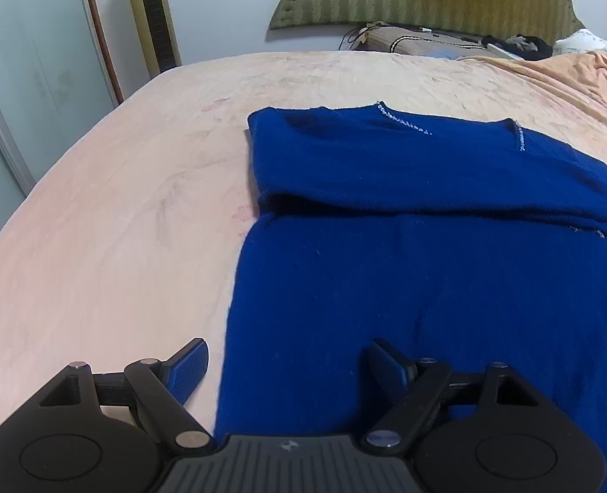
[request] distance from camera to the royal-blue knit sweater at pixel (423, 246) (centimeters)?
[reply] From where the picture was taken, the royal-blue knit sweater at pixel (423, 246) is about 20 centimeters away.
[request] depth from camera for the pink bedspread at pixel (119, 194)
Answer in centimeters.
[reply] From where the picture was taken, the pink bedspread at pixel (119, 194) is about 27 centimeters away.
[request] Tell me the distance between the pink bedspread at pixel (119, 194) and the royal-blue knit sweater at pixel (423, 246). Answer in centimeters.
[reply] The 3D distance between the pink bedspread at pixel (119, 194) and the royal-blue knit sweater at pixel (423, 246) comes to 27 centimeters.
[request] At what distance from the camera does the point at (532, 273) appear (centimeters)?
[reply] The range from the camera to the point at (532, 273) is 18 centimeters.
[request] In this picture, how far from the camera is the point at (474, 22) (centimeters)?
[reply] The distance between the lens and the point at (474, 22) is 117 centimeters.
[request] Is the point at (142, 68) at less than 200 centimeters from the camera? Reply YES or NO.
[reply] YES
